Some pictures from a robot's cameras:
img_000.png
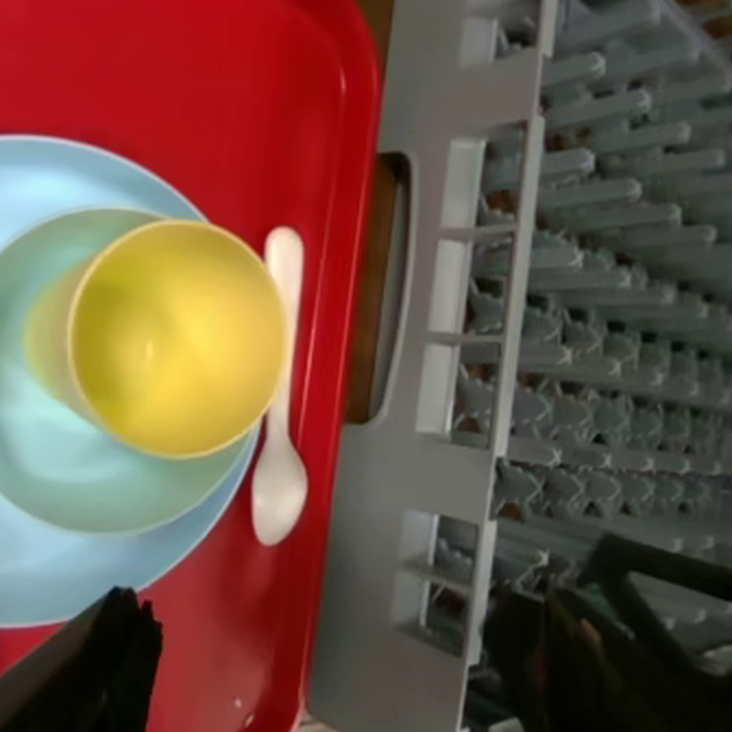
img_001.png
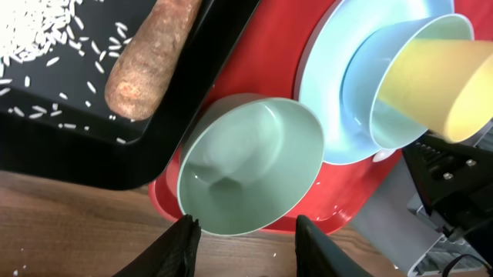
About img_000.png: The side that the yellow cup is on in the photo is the left.
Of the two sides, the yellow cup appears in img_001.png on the right.
